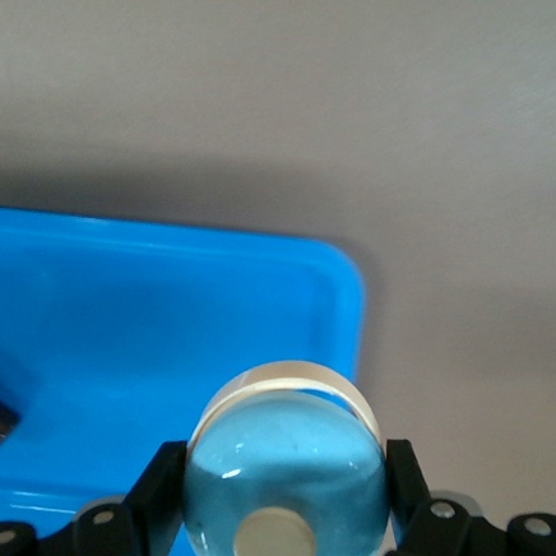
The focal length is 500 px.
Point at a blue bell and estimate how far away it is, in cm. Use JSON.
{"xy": [286, 483], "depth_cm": 12.2}
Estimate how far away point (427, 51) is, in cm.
29.1
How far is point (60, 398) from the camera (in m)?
0.359
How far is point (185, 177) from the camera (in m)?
0.314
